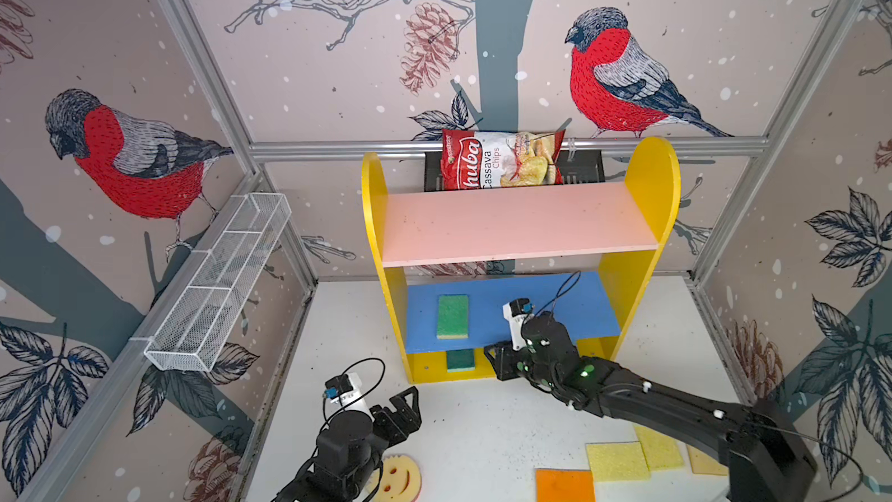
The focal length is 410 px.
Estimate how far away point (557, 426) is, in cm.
92.5
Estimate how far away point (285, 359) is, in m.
1.114
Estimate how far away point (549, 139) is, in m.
0.870
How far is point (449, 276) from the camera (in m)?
1.262
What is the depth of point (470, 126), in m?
0.943
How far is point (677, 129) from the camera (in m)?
0.940
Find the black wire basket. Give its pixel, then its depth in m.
(579, 164), 0.950 m
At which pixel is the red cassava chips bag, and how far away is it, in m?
(472, 160), 0.883 m
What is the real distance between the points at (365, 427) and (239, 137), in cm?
75.1
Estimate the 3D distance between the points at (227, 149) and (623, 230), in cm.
86.8
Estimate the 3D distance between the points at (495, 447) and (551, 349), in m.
0.376
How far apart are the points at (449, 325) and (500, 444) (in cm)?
29.0
